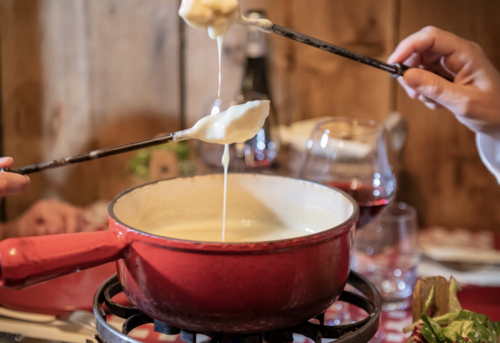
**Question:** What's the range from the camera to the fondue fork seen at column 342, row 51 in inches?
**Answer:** ~28.7 inches

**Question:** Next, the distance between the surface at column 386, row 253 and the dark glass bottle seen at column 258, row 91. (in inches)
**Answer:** ~16.1 inches

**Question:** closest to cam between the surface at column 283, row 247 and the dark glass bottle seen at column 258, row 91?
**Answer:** the surface at column 283, row 247

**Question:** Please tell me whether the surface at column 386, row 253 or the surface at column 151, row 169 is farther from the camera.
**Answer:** the surface at column 151, row 169

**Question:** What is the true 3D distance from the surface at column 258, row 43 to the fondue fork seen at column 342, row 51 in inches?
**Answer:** ~19.6 inches

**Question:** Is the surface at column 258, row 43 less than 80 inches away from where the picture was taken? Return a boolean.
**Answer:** true

